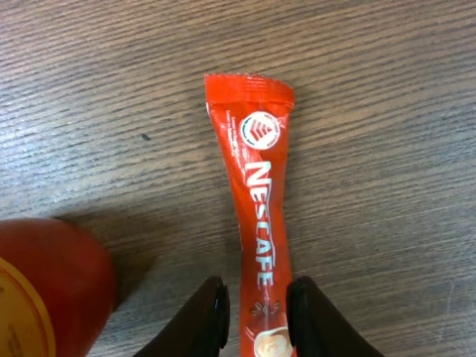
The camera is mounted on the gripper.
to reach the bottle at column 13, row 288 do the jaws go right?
No
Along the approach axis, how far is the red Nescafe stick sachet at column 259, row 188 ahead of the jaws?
0.032 metres
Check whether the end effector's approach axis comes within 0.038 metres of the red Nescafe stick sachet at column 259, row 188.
Yes
